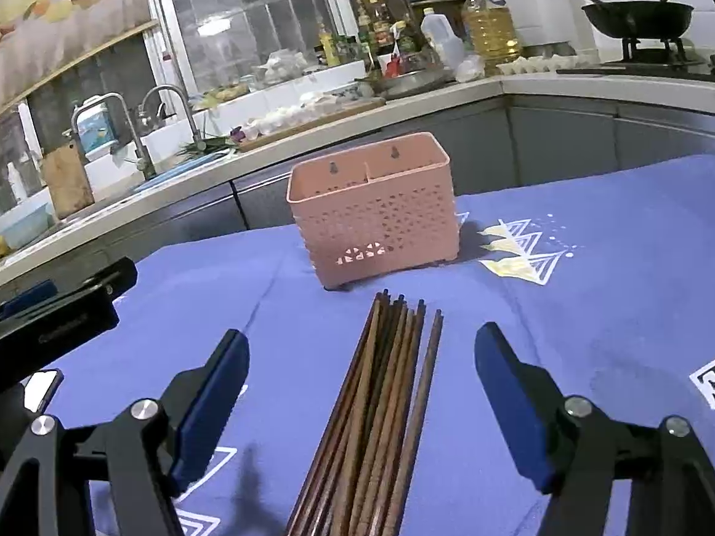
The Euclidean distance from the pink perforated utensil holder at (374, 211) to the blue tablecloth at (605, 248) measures 24.0 centimeters.
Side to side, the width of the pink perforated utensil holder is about 15.8 centimeters.
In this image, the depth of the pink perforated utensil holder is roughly 36.9 centimeters.
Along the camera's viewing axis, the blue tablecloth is 32.6 centimeters out.
